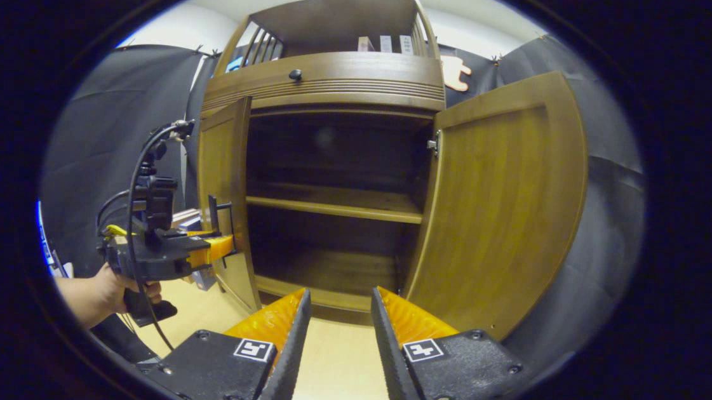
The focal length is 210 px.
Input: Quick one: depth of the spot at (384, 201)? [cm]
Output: About 49.3 cm.
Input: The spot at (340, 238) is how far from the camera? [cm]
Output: About 78.7 cm.
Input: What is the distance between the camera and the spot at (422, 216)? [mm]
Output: About 376 mm.
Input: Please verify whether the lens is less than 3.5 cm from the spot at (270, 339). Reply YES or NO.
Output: NO.
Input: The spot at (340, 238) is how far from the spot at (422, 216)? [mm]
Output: About 471 mm.
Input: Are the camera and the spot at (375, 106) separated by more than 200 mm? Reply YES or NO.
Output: YES.
